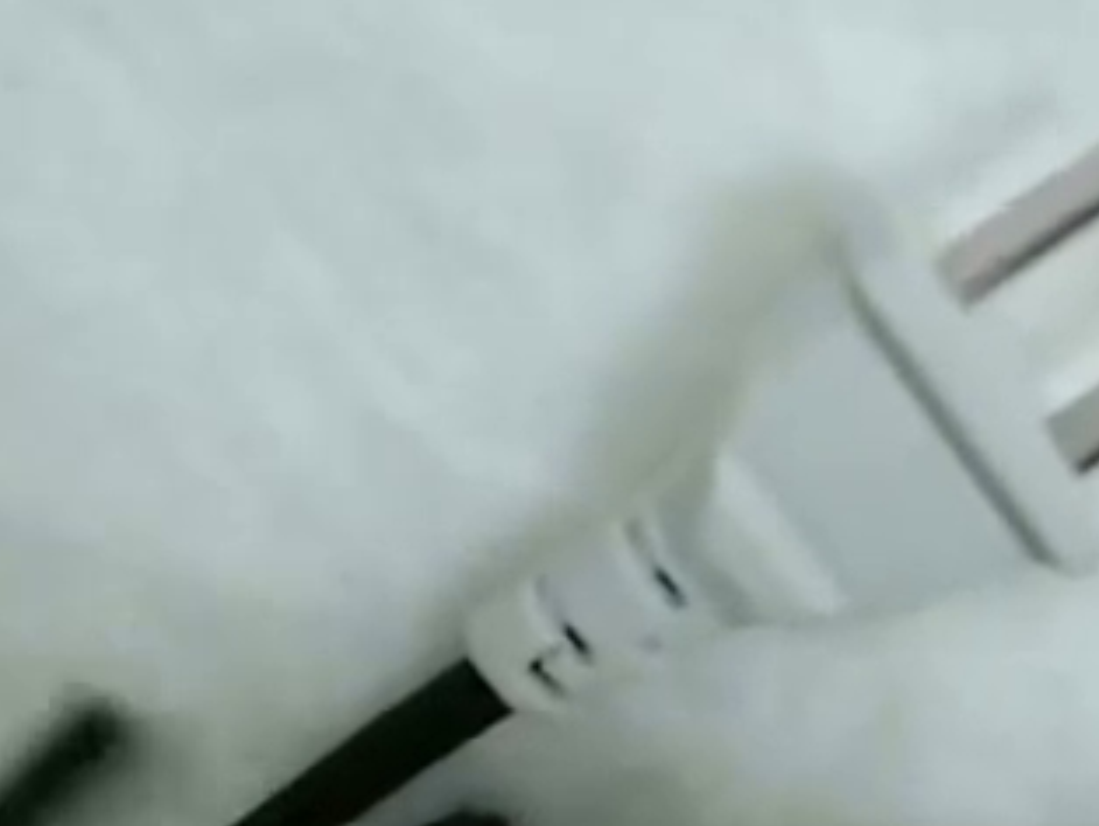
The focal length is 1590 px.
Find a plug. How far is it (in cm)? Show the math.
Location: (883, 470)
Edges: (774, 318), (1032, 564)
Span in pixels = √((1032 − 774)² + (564 − 318)²) = 356 px
Real span ≈ 2.1 cm
Distance from the camera = focal length × real span / span in pixels = 1590 × 2.1 / 356 = 9.4 cm
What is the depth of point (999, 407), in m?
0.087
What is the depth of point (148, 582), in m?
0.108
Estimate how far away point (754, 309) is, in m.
0.097
